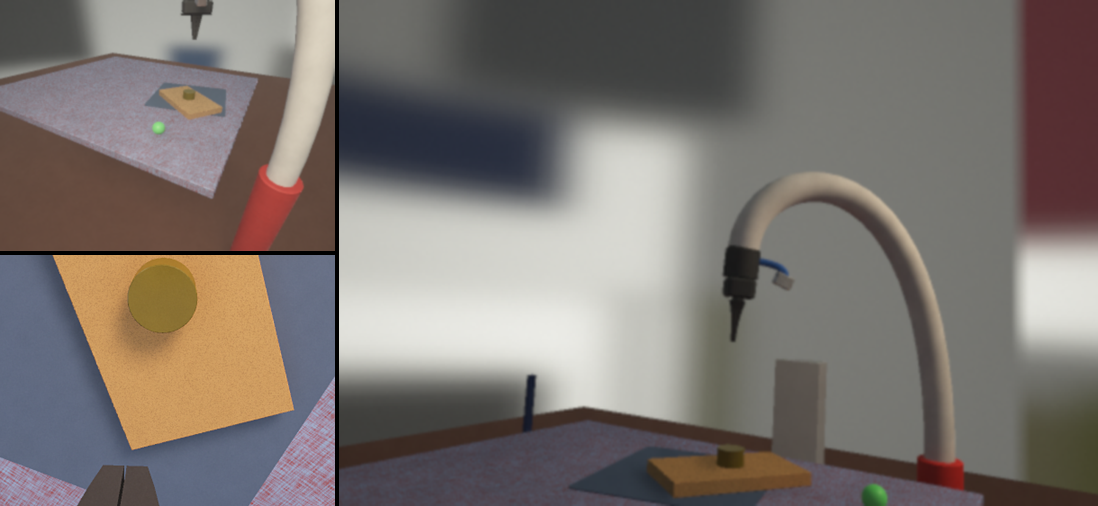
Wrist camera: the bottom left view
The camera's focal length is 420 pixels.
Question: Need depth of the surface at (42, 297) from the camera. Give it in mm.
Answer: 355 millimeters

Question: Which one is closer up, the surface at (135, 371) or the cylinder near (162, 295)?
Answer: The cylinder near (162, 295)

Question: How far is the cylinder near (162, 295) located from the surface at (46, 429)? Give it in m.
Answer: 0.194 meters

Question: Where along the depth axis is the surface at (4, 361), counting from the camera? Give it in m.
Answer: 0.382 meters

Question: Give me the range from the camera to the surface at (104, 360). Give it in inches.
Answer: 13.9 inches

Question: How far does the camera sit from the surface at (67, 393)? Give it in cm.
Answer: 39.4 centimeters

